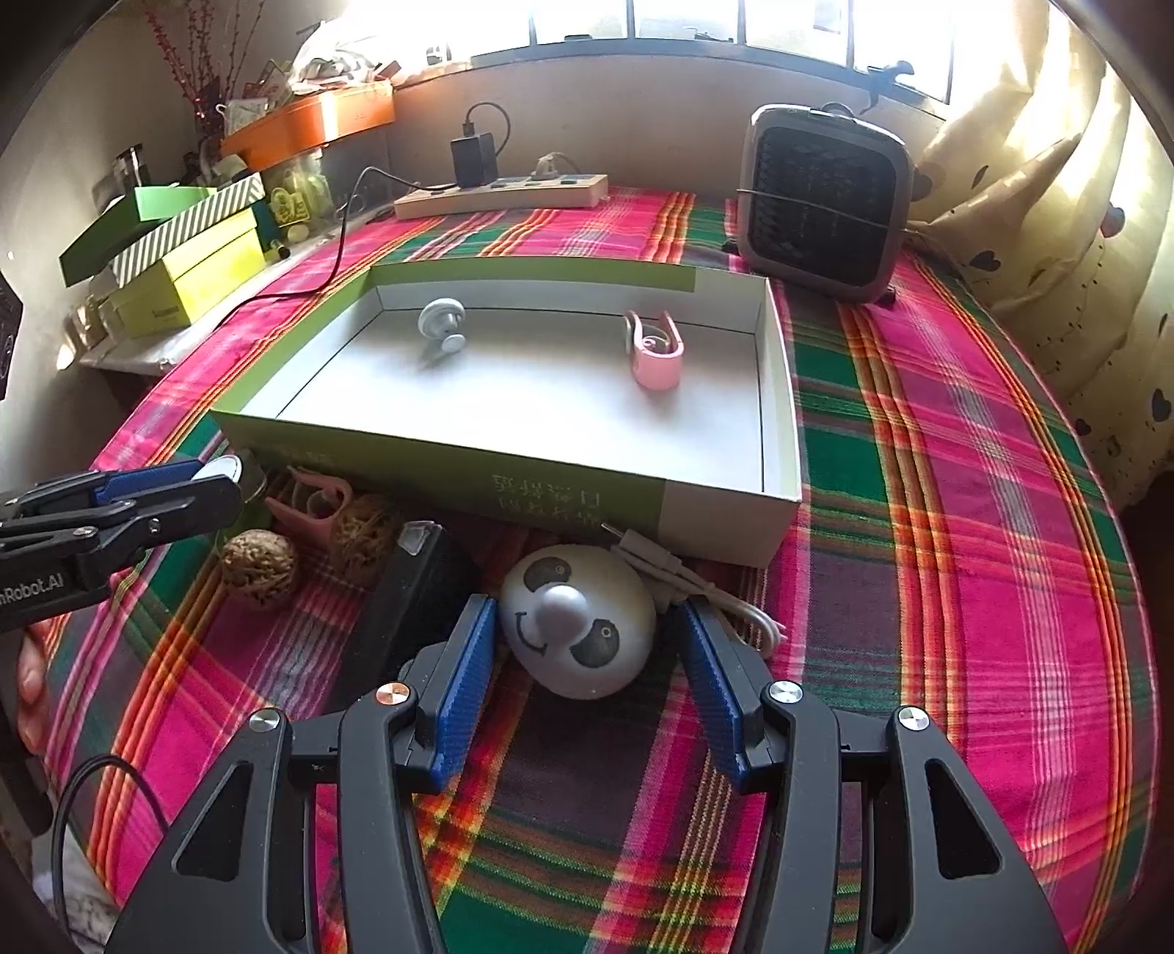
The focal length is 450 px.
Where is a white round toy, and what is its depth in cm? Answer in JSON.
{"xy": [577, 610], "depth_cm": 10.7}
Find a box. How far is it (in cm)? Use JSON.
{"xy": [536, 425], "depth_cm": 18.3}
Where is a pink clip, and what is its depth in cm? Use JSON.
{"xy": [654, 346], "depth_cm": 19.0}
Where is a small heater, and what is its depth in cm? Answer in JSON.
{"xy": [825, 190], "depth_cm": 20.7}
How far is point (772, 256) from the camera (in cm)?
25.9
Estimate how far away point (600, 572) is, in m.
0.117
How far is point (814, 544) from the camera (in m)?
0.142
